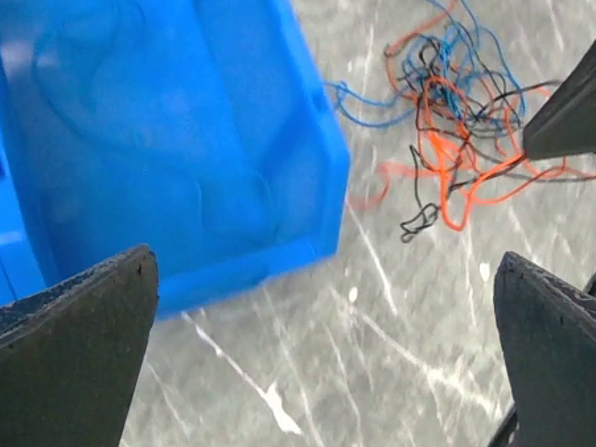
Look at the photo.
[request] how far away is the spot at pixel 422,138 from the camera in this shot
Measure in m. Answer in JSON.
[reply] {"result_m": 0.427}
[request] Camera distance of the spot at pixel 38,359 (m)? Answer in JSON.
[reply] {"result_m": 0.097}
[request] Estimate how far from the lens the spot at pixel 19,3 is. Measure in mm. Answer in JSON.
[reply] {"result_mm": 361}
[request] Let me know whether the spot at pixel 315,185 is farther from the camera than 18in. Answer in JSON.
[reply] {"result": false}
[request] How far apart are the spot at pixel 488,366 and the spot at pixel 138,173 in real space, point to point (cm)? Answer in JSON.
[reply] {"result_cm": 26.4}
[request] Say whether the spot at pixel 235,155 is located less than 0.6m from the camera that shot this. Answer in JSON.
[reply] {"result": true}
